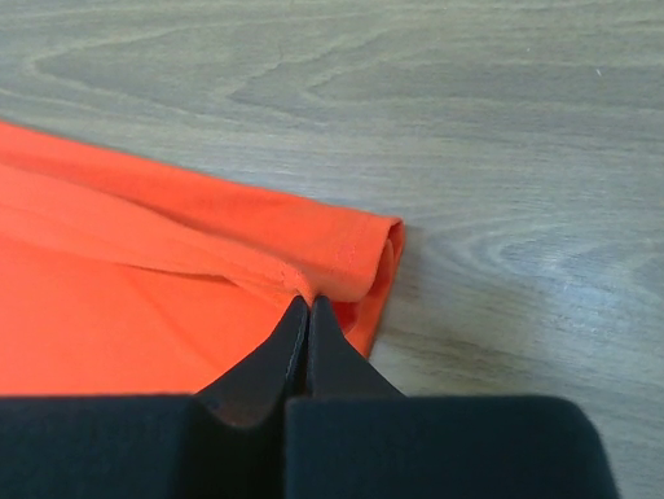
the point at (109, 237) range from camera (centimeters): 24.8
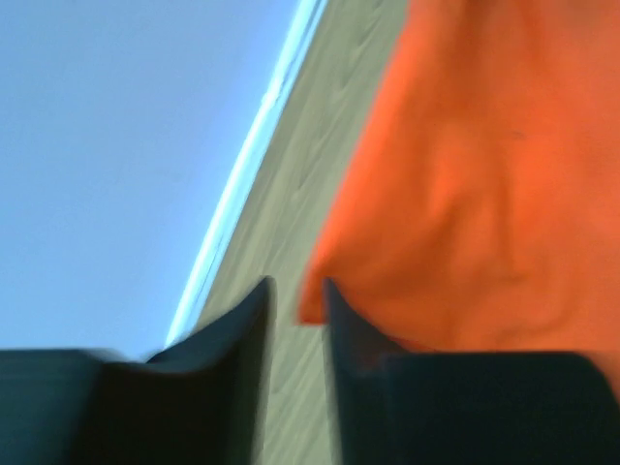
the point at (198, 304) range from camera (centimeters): 42.3
